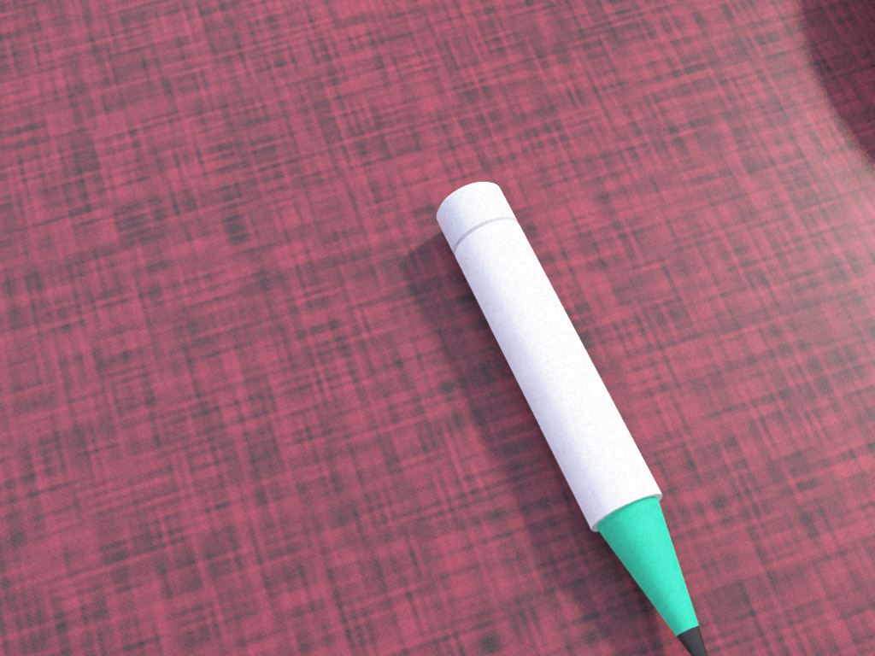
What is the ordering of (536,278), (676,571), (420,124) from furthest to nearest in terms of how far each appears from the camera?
(420,124), (536,278), (676,571)

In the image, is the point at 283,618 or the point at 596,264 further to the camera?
the point at 596,264

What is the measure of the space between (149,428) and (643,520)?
11.1cm

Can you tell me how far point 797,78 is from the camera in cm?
31.9

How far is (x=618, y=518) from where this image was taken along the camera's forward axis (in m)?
0.255

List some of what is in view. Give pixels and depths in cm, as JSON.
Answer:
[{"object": "marker", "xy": [567, 398], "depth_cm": 26.4}]

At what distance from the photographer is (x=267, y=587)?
26.4 centimetres

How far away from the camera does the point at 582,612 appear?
261mm

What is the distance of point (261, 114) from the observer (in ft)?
1.032

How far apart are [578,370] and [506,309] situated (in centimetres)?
2.1

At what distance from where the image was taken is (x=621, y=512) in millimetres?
255

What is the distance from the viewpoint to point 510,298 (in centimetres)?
27.5

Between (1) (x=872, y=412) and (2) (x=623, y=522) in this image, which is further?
(1) (x=872, y=412)

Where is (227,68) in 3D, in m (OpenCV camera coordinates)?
(-0.054, -0.067, 0.321)

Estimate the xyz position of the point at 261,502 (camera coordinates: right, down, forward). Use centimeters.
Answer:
(-3.8, 3.8, 27.1)

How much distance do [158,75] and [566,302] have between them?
121mm

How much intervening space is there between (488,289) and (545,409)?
3.1 centimetres

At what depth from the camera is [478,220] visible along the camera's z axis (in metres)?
0.282
